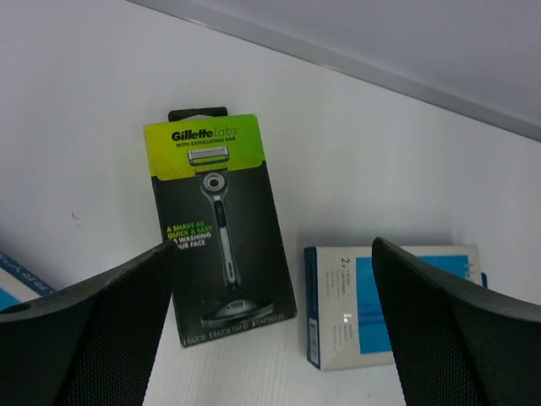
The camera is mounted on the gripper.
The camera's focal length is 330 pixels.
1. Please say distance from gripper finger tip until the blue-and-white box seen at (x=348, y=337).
~20.0cm.
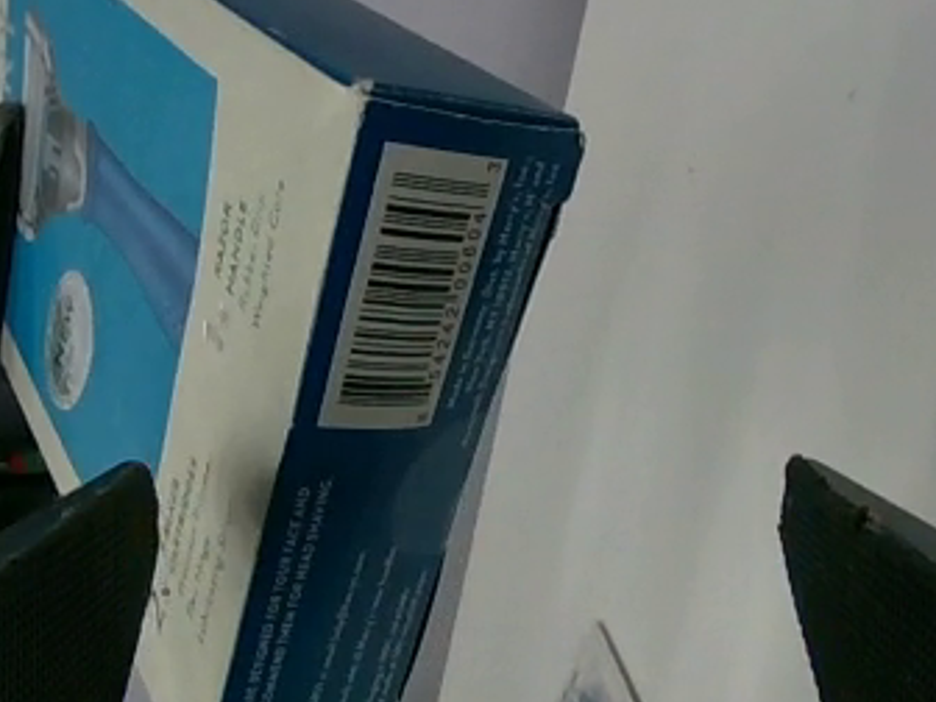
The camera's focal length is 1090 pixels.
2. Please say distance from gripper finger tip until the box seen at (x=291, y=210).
~4.4cm.
